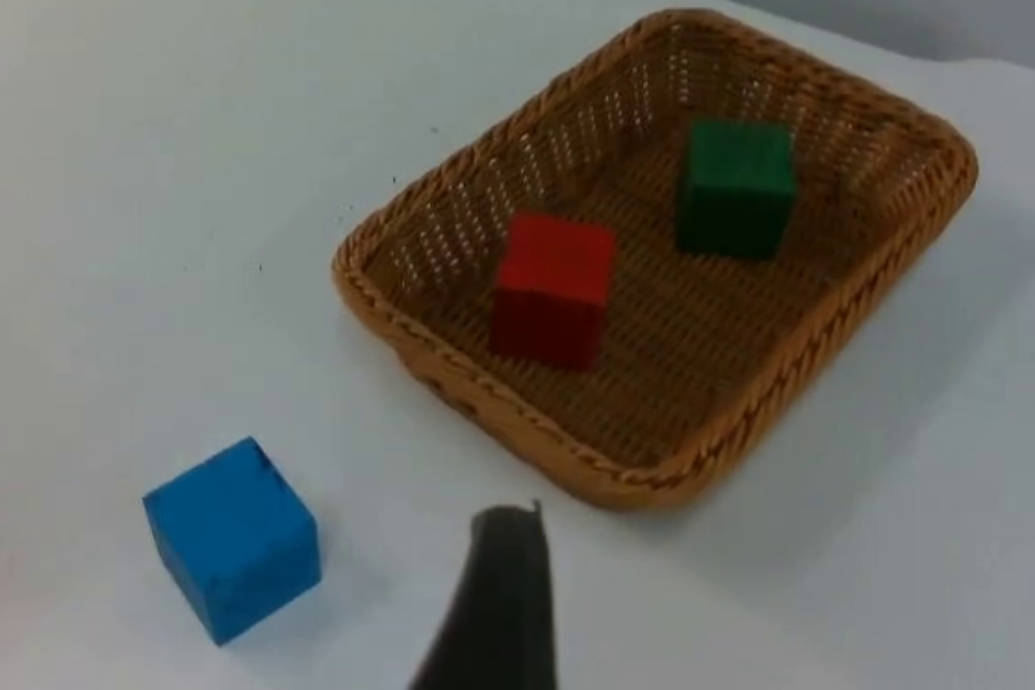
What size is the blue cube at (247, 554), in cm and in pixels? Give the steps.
Physical span: about 6.6 cm
Endpoints: (193, 468), (280, 606)
Span in the image = sqrt((280 - 193)^2 + (606 - 468)^2) = 163 px
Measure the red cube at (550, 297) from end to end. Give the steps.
Physical span: about 6.6 cm
Endpoints: (538, 359), (566, 221)
Span in the image = sqrt((566 - 538)^2 + (359 - 221)^2) = 141 px
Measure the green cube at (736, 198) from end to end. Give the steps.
Physical span: about 6.8 cm
Endpoints: (730, 257), (744, 122)
Span in the image = sqrt((744 - 730)^2 + (257 - 122)^2) = 136 px
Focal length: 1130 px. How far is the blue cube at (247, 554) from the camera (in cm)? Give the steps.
Distance from the camera = focal length * physical span / span in the image = 1130 * 6.6 / 163 = 45.8 cm
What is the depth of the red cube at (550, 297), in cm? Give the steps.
Distance from the camera = focal length * physical span / span in the image = 1130 * 6.6 / 141 = 52.9 cm
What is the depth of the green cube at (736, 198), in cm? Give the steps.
Distance from the camera = focal length * physical span / span in the image = 1130 * 6.8 / 136 = 56.5 cm
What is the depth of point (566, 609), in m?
0.464
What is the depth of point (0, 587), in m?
0.465
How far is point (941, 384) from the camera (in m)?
0.545
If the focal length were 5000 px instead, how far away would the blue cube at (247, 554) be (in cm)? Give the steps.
Distance from the camera = focal length * physical span / span in the image = 5000 * 6.6 / 163 = 202.5 cm
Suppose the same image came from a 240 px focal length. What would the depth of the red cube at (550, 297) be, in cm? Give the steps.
Distance from the camera = focal length * physical span / span in the image = 240 * 6.6 / 141 = 11.2 cm
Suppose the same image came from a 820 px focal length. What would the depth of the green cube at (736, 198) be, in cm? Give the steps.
Distance from the camera = focal length * physical span / span in the image = 820 * 6.8 / 136 = 41.0 cm
